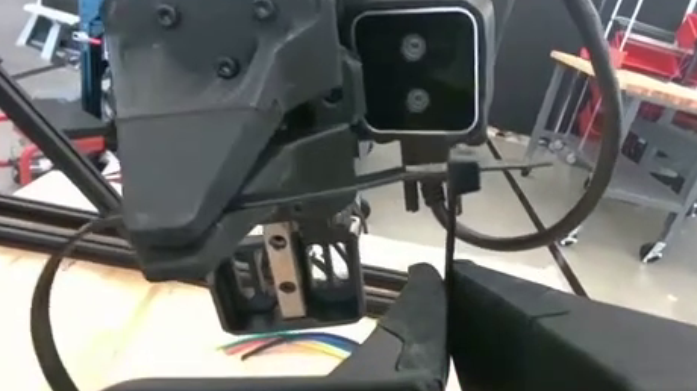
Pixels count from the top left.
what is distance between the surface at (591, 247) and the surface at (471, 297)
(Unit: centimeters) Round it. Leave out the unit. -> 313
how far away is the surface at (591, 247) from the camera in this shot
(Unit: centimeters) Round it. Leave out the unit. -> 283
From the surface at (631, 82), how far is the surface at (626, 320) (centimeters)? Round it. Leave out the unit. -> 308
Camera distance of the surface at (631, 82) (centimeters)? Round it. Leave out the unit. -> 262
